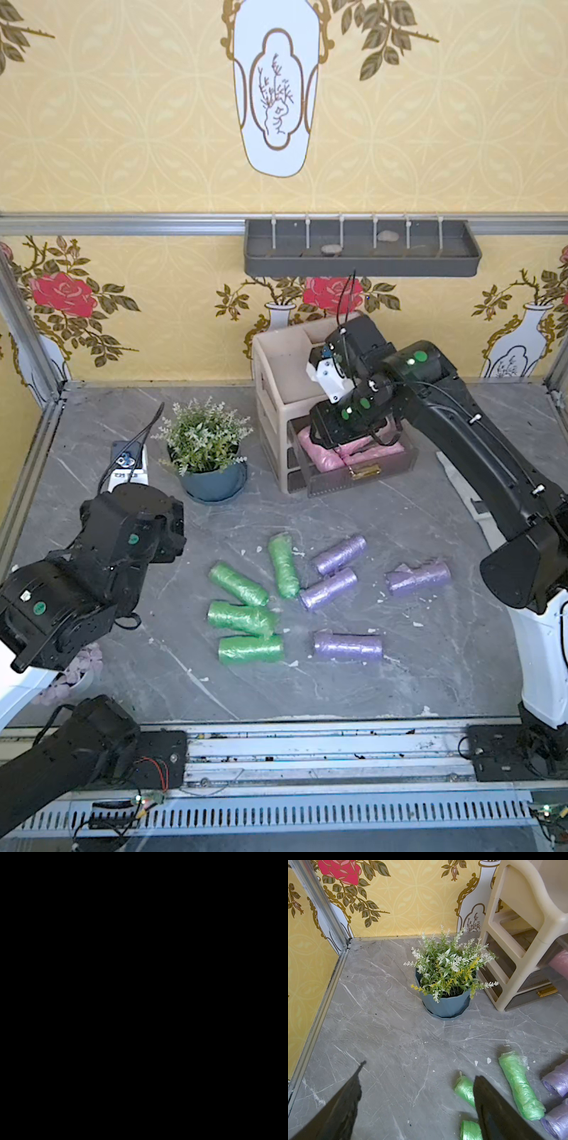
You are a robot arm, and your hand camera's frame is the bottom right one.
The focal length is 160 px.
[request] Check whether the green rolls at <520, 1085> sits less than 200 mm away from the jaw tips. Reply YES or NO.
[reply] NO.
